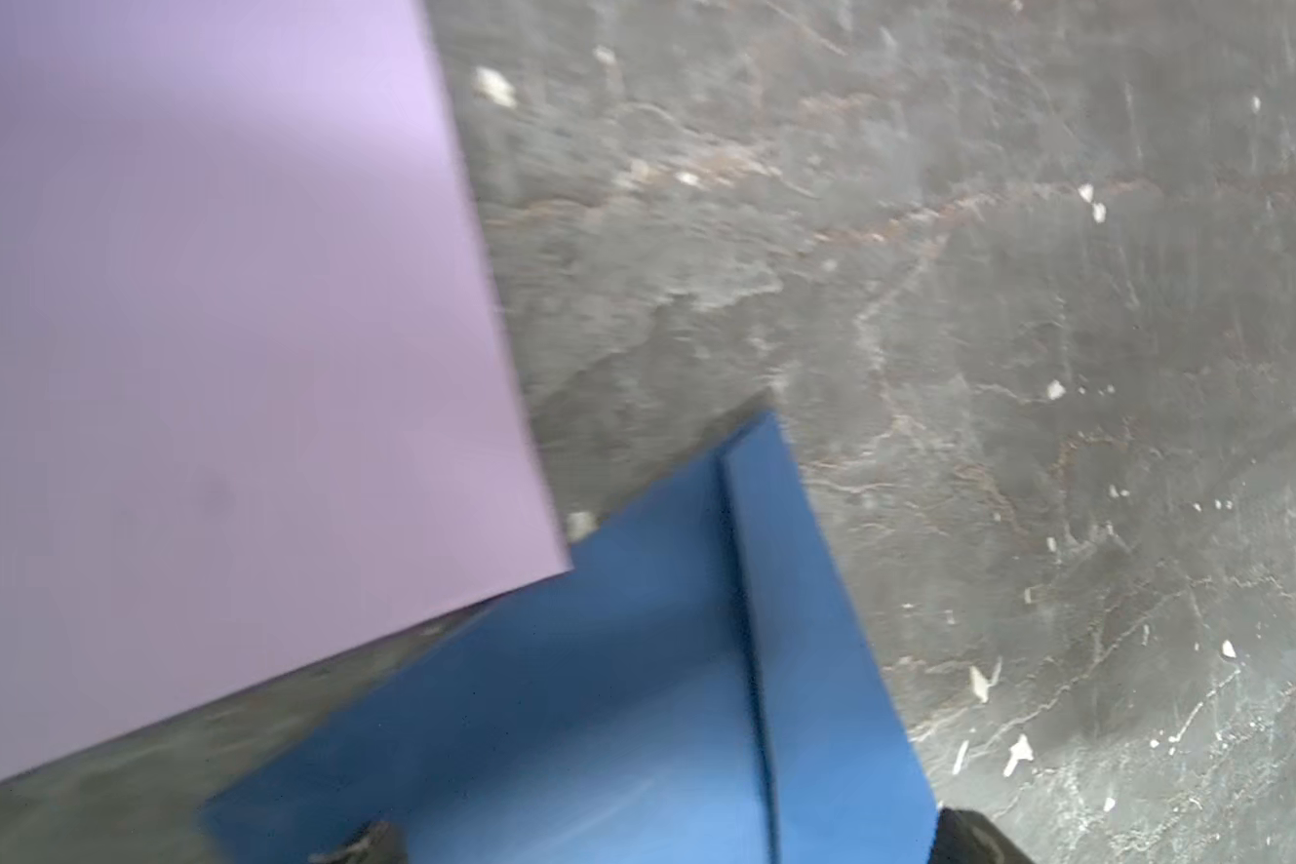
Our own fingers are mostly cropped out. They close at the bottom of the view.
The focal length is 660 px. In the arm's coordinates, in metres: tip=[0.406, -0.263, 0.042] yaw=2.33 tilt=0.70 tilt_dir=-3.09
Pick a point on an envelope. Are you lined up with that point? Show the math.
Envelope: pixel (644, 774)
Where the gripper would land if lowered vertically: (607, 801)
Error right in the picture ≈ 0.008 m
Error up in the picture ≈ 0.004 m
Picture right, in the arm's axes = (cos(yaw), sin(yaw)) = (cos(2.33), sin(2.33)) = (-0.688, 0.725)
Picture up, in the arm's axes = (-sin(yaw), cos(yaw)) = (-0.725, -0.688)
Move = error right × picture right + error up × picture up = 0.008 × (-0.688, 0.725) + 0.004 × (-0.725, -0.688) = (-0.008, 0.003) m
Goal = tip + move = (0.406, -0.263) + (-0.008, 0.003) = (0.398, -0.260) m
Length of the move = √((-0.008)² + 0.003²) = 0.009 m
Lined up (within 0.02 m)? 0.009 < 0.02, so yes
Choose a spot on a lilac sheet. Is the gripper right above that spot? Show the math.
Lilac sheet: pixel (137, 441)
Where the gripper would land if lowered vertically: (607, 801)
Error right in the picture ≈ -0.067 m
Error up in the picture ≈ 0.056 m
Picture right, in the arm's axes = (cos(yaw), sin(yaw)) = (cos(2.33), sin(2.33)) = (-0.688, 0.725)
Picture up, in the arm's axes = (-sin(yaw), cos(yaw)) = (-0.725, -0.688)
Move = error right × picture right + error up × picture up = -0.067 × (-0.688, 0.725) + 0.056 × (-0.725, -0.688) = (0.005, -0.087) m
Goal = tip + move = (0.406, -0.263) + (0.005, -0.087) = (0.411, -0.350) m
Length of the move = √(0.005² + (-0.087)²) = 0.087 m
Lined up (within 0.02 m)? 0.087 ≥ 0.02, so no
